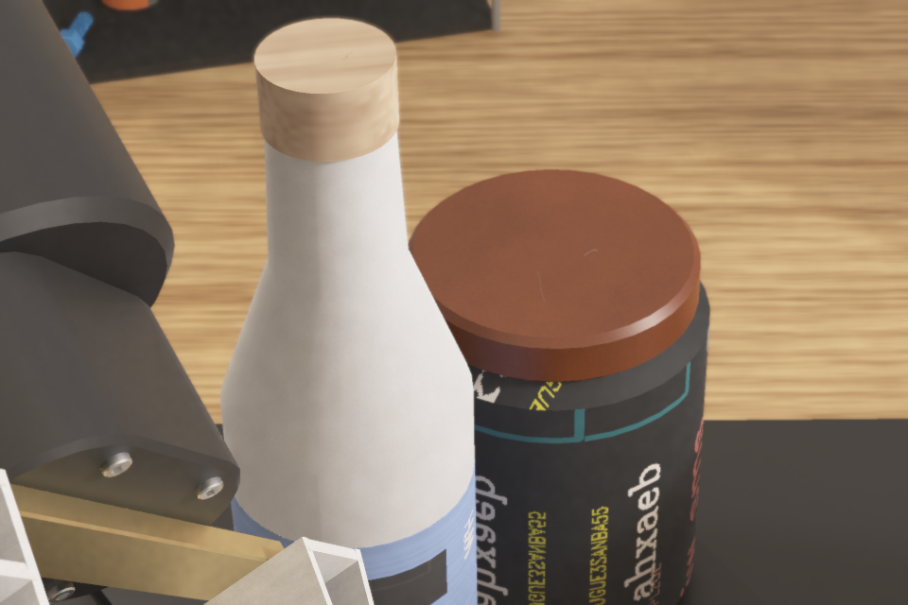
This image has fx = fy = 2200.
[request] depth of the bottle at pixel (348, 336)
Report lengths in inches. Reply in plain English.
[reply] The camera is separated from the bottle at pixel (348, 336) by 19.2 inches.
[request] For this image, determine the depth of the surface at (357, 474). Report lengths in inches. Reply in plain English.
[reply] The camera depth at the surface at (357, 474) is 19.6 inches.
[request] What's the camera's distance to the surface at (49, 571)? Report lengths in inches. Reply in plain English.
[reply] The surface at (49, 571) lies at roughly 13.9 inches from the camera.
